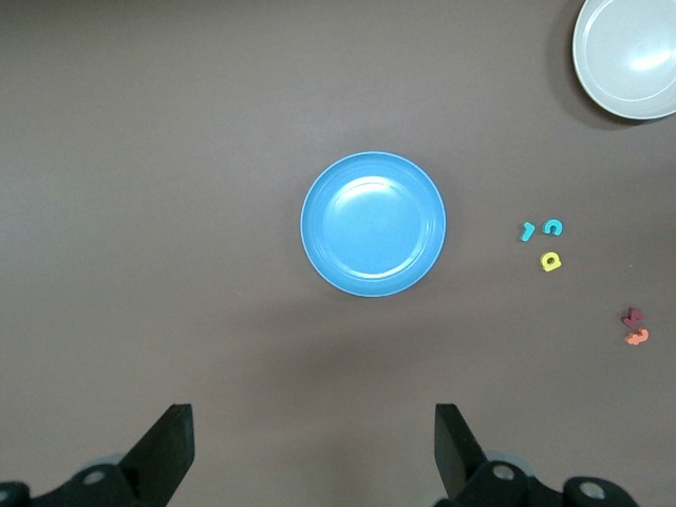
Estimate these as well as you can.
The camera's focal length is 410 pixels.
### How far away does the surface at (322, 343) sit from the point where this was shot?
~606 mm

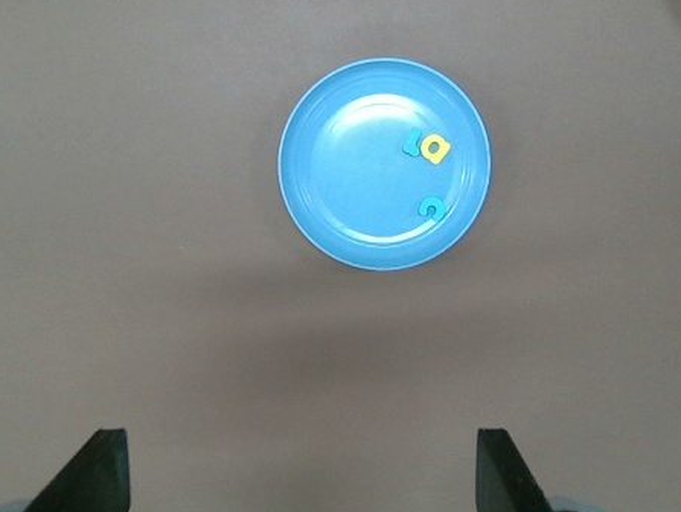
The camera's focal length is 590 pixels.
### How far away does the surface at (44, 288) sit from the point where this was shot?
~602 mm

